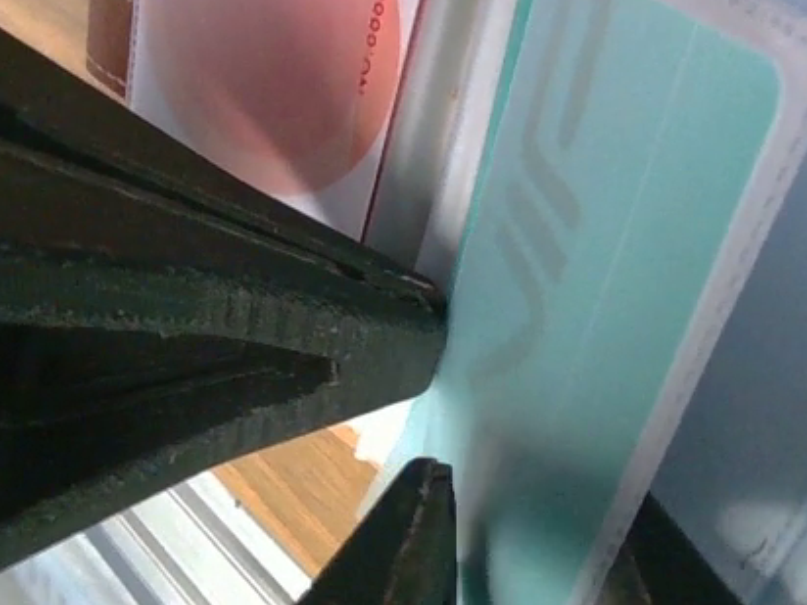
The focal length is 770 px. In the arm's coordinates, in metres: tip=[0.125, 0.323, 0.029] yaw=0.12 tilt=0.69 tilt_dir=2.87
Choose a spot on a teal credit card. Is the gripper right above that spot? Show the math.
Teal credit card: pixel (633, 114)
Going straight down, the gripper lands at: (516, 499)
Offset right in the picture ≈ 0.016 m
Offset up in the picture ≈ 0.048 m
Picture right, in the arm's axes = (cos(yaw), sin(yaw)) = (cos(0.12), sin(0.12)) = (0.993, 0.120)
Picture up, in the arm's axes = (-sin(yaw), cos(yaw)) = (-0.120, 0.993)
Move = offset right × picture right + offset up × picture up = 0.016 × (0.993, 0.120) + 0.048 × (-0.120, 0.993) = (0.010, 0.050) m
New position = tip + move = (0.125, 0.323) + (0.010, 0.050) = (0.135, 0.373) m
Distance to move = √(0.010² + 0.050²) = 0.051 m
Lined up (within 0.02 m)? 0.051 ≥ 0.02, so no
